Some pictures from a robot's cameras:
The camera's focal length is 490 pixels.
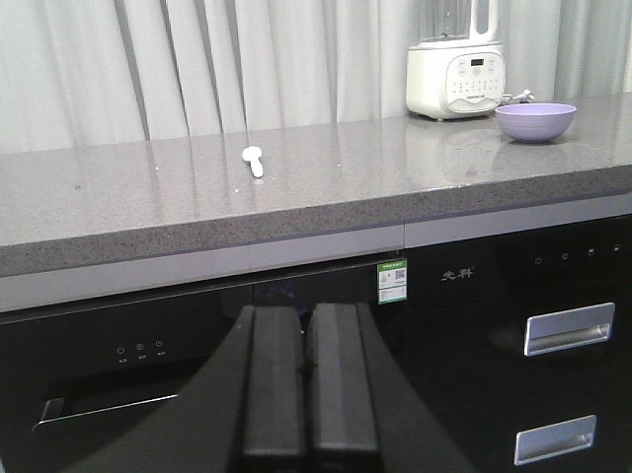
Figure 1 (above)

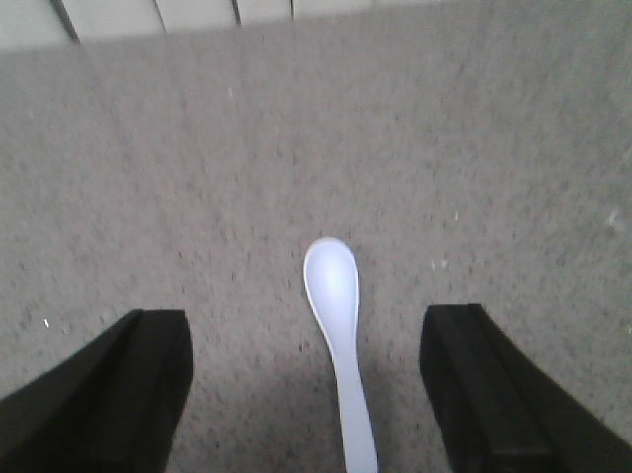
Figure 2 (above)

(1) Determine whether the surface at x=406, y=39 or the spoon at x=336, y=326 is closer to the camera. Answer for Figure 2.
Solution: The spoon at x=336, y=326
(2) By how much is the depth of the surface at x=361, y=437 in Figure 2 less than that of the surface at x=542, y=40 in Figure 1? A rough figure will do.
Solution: 104 cm
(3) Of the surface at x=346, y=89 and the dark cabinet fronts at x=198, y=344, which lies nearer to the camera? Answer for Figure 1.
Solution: The dark cabinet fronts at x=198, y=344
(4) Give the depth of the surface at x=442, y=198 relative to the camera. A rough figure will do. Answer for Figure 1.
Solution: About 68 cm
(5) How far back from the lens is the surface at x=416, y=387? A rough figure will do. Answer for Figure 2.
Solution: About 30 cm
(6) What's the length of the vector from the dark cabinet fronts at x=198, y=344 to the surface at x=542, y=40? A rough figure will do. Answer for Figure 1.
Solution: About 119 cm
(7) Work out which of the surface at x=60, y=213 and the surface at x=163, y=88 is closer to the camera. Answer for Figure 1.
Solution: The surface at x=60, y=213
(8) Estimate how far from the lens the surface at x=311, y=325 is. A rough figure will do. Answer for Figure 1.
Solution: About 11 cm
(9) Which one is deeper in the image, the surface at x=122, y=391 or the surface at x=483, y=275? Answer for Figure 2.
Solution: The surface at x=483, y=275
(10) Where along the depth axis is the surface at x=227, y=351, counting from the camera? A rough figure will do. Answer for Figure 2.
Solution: About 32 cm
